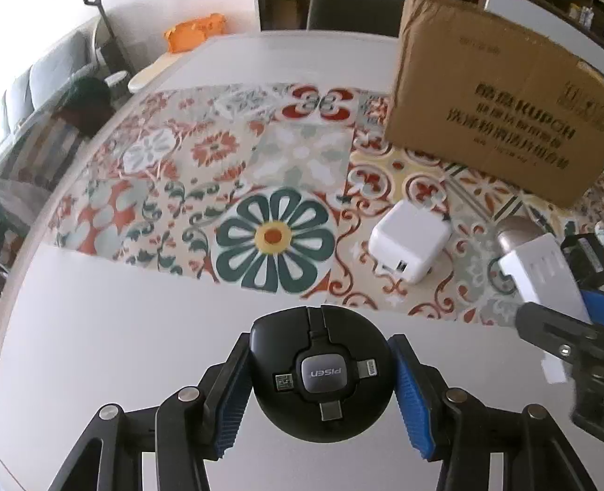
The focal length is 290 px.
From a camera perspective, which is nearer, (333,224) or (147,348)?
(147,348)

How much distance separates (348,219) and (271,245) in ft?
0.204

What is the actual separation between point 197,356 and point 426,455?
6.05 inches

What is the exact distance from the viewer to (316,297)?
0.187 meters

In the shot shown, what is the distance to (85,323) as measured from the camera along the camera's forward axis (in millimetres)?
182

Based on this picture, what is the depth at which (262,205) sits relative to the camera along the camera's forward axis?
0.231 meters

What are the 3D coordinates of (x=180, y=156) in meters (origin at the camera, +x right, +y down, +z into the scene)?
(-0.129, -0.096, 0.277)

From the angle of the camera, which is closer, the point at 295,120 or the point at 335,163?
the point at 335,163

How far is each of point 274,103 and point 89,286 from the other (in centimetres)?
28.2

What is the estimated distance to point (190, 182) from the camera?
25.3 centimetres

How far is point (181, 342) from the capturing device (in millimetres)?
174

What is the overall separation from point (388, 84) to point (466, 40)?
216 millimetres

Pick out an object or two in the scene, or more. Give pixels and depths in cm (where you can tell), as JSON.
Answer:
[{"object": "white counter", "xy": [115, 323], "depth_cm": 18.2}, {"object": "table", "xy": [91, 323], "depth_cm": 18.2}, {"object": "round black cable hub", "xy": [320, 377]}]

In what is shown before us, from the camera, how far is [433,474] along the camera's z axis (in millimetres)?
119

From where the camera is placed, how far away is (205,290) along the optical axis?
0.637 ft

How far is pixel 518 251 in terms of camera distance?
11.4cm

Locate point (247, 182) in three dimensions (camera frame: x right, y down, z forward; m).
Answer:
(-0.048, -0.056, 0.247)
